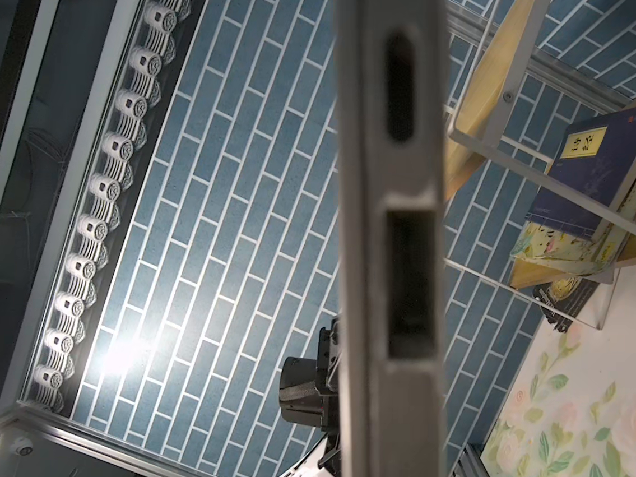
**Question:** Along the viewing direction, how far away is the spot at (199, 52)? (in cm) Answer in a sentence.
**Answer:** The depth of the spot at (199, 52) is 84.3 centimetres.

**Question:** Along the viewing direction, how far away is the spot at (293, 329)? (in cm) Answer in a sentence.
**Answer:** The depth of the spot at (293, 329) is 81.9 centimetres.

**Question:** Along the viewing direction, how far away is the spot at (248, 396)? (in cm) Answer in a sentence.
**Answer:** The depth of the spot at (248, 396) is 83.8 centimetres.

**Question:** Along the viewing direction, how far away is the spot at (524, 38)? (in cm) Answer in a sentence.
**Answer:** The depth of the spot at (524, 38) is 27.5 centimetres.

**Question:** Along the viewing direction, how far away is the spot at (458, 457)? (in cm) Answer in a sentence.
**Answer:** The depth of the spot at (458, 457) is 72.9 centimetres.

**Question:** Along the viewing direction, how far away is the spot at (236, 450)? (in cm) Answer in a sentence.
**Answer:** The depth of the spot at (236, 450) is 84.7 centimetres.

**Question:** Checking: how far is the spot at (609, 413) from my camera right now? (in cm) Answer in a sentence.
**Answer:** The z-distance from the camera to the spot at (609, 413) is 41.6 centimetres.

